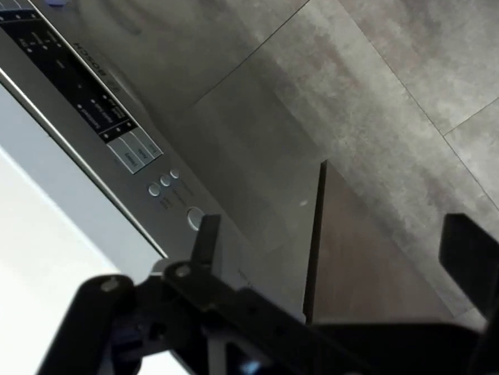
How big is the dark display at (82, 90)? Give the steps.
Physical size ≈ 12.1 cm
Edge pixels: (11, 10), (122, 134)
Apparent size = √((122 − 11)² + (134 − 10)²) = 166 px
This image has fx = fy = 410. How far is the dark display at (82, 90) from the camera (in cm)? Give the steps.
Depth = focal length × physical size / apparent size = 410 × 12.1 / 166 = 29.9 cm
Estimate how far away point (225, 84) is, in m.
1.089
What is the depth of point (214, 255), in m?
0.129
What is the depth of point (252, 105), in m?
1.094
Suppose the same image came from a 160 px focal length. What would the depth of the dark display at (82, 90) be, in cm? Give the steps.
Depth = focal length × physical size / apparent size = 160 × 12.1 / 166 = 11.7 cm
